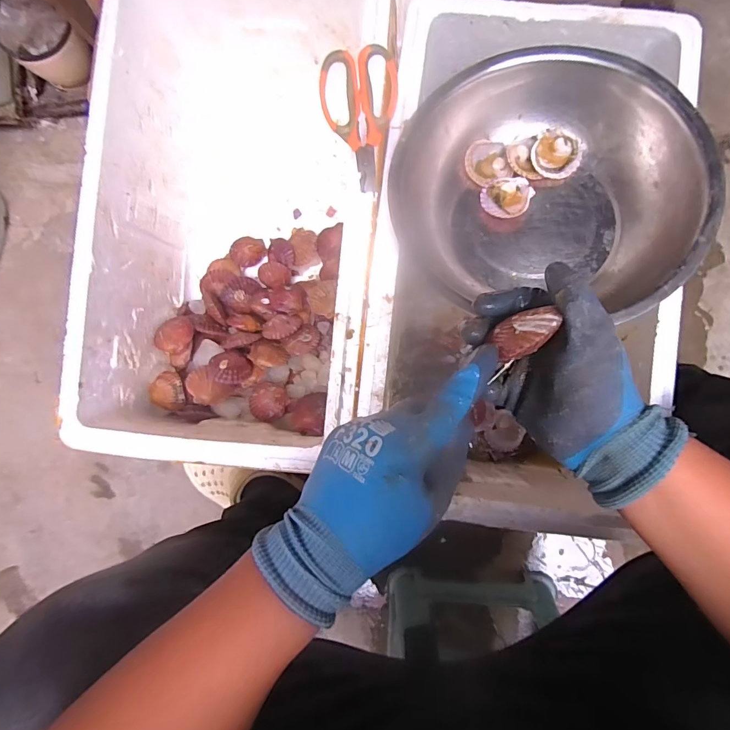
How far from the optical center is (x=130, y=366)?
667 millimetres

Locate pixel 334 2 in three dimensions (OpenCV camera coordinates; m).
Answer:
(-0.041, -0.539, 0.621)

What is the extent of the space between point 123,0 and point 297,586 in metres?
0.756

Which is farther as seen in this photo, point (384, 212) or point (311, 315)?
point (311, 315)

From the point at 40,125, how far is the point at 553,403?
1090 millimetres

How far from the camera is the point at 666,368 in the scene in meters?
0.491

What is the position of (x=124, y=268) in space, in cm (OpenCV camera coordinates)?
(-34.2, -14.0, 64.0)

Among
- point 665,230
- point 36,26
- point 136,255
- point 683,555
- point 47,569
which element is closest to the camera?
point 683,555

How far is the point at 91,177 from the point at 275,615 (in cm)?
59.0

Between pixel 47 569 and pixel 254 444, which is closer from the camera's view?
pixel 254 444

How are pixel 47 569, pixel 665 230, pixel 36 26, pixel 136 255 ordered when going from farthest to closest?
pixel 47 569 → pixel 36 26 → pixel 136 255 → pixel 665 230

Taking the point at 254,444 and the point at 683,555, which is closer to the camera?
the point at 683,555

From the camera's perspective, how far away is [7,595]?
2.909ft

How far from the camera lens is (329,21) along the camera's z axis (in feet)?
2.123

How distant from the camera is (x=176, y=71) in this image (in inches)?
27.09

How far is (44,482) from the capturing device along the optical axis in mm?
877

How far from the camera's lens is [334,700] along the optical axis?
0.382m

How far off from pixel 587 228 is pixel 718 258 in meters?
0.396

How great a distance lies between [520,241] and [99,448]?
0.625 m

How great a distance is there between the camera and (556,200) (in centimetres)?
57.6

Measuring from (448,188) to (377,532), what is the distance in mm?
490

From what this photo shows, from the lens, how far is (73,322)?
581 millimetres

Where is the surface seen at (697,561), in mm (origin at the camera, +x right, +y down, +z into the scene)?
(201, 118, 243)
